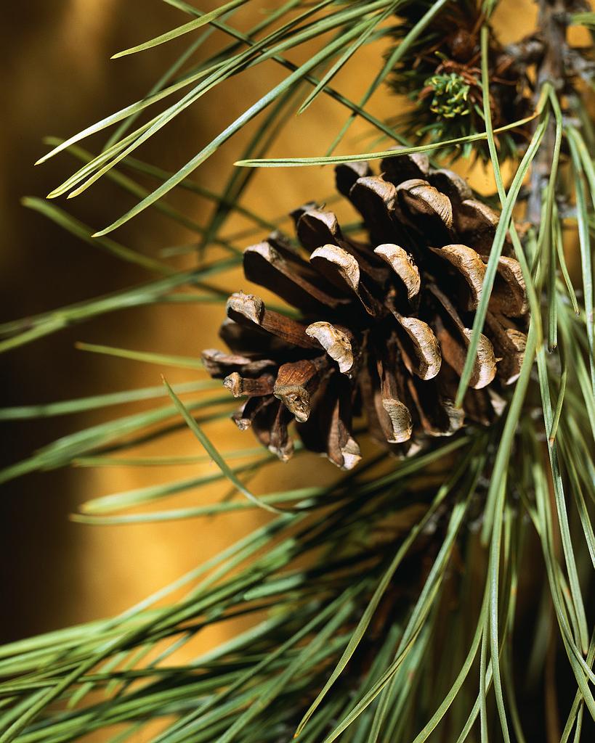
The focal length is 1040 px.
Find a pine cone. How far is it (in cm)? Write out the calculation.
Pixel: (375, 317)
Edge pixels: (239, 427), (498, 217)
Size in the image = sqrt((498 - 239)^2 + (427 - 217)^2) = 333 px
Actual size ≈ 5.8 cm
Depth = focal length * actual size / size in the image = 1040 * 5.8 / 333 = 18.1 cm
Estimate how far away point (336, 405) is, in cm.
18.9
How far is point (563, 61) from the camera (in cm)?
20.5
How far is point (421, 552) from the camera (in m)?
0.220
